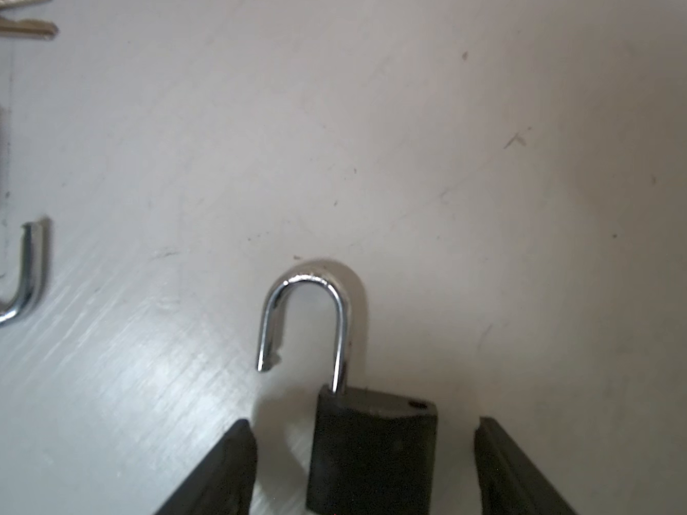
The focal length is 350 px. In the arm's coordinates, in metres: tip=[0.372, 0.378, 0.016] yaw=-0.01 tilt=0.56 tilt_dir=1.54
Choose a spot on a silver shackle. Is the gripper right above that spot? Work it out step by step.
Silver shackle: at (307, 274)
Going straight down, the gripper lands at: (361, 438)
Error right in the image ≈ -0.015 m
Error up in the image ≈ 0.042 m
Image right, in the arm's axes = (cos(yaw), sin(yaw)) = (cos(-0.01), sin(-0.01)) = (1.000, -0.010)
Image up, in the arm's axes = (-sin(yaw), cos(yaw)) = (0.010, 1.000)
Move = error right × image right + error up × image up = -0.015 × (1.000, -0.010) + 0.042 × (0.010, 1.000) = (-0.015, 0.042) m
Target = tip + move = (0.372, 0.378) + (-0.015, 0.042) = (0.357, 0.420) m
Length of the move = √((-0.015)² + 0.042²) = 0.045 m
Lined up (within 0.02 m)? 0.045 ≥ 0.02, so no
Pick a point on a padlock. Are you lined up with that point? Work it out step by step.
Padlock: at (368, 490)
Going straight down, the gripper lands at: (361, 438)
Error right in the image ≈ 0.002 m
Error up in the image ≈ -0.010 m
Image right, in the arm's axes = (cos(yaw), sin(yaw)) = (cos(-0.01), sin(-0.01)) = (1.000, -0.010)
Image up, in the arm's axes = (-sin(yaw), cos(yaw)) = (0.010, 1.000)
Move = error right × image right + error up × image up = 0.002 × (1.000, -0.010) + (-0.010) × (0.010, 1.000) = (0.002, -0.010) m
Target = tip + move = (0.372, 0.378) + (0.002, -0.010) = (0.374, 0.368) m
Length of the move = √(0.002² + (-0.010)²) = 0.010 m
Lined up (within 0.02 m)? 0.010 < 0.02, so yes
